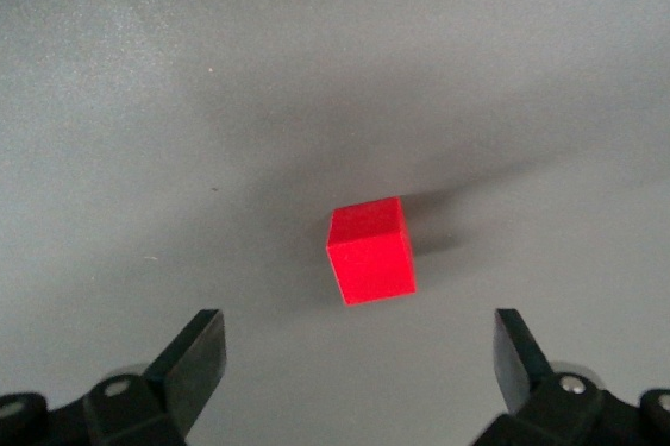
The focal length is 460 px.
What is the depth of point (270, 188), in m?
0.240
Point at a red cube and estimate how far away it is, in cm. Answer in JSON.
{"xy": [368, 244], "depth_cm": 20.9}
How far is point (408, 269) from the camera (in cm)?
21.4
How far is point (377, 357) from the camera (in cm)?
28.5
